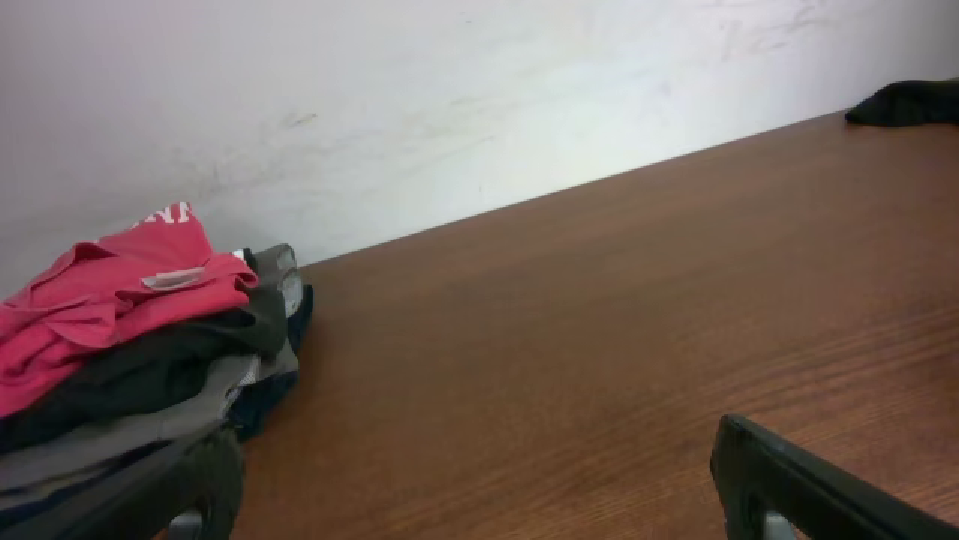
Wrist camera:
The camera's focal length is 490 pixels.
- To line up with the fabric located at (98, 441), should the gripper head left or head right?
- left
- Measured from the fabric located at (98, 441), is the red garment located at (105, 297) up or down in the camera frame?
- up
- Does a forward move of 0.28 m take the gripper's fingertips past the fabric located at (98, 441)?
- yes
- Which way along the left-right axis of the frame is the black garment located at (141, 375) from the hand?
- left
- Which side should the gripper move toward to increase its distance from the red garment located at (105, 297)?
- right
